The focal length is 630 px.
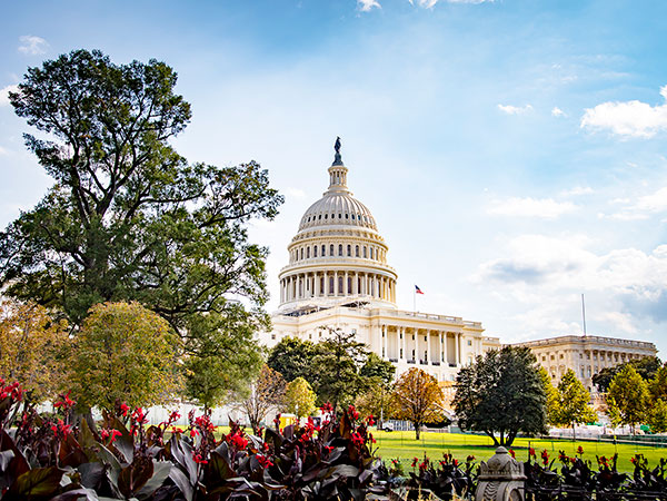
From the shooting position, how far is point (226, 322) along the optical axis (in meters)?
37.6

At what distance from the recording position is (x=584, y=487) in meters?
12.6

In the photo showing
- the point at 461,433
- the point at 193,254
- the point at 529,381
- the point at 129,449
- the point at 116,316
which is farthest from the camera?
the point at 461,433

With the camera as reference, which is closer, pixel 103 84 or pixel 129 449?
pixel 129 449

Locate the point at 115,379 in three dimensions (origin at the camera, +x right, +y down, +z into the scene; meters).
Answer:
(-10.07, 5.92, 29.06)

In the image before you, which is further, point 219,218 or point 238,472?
point 219,218

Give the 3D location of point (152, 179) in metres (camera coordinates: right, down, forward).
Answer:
(-10.69, -4.18, 37.31)

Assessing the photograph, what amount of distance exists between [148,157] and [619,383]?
2357 inches

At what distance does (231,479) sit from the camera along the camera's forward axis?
5.57 m

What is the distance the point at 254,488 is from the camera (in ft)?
19.8

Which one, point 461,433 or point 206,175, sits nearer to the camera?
point 206,175

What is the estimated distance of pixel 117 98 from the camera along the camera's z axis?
36688 mm

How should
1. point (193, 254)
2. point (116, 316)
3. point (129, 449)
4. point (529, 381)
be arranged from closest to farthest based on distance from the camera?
1. point (129, 449)
2. point (116, 316)
3. point (193, 254)
4. point (529, 381)

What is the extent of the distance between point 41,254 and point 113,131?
27.3 ft

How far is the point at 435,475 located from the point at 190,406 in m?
63.0

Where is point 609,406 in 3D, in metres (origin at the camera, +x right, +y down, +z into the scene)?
(32.37, 18.30, 73.88)

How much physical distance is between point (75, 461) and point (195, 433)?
2028 millimetres

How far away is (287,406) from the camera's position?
208 ft

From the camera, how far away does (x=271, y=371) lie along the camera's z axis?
70312 millimetres

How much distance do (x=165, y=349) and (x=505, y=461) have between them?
2276 cm

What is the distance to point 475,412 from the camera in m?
47.9

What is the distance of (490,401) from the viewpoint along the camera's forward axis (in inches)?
1850

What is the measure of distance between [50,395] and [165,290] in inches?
310
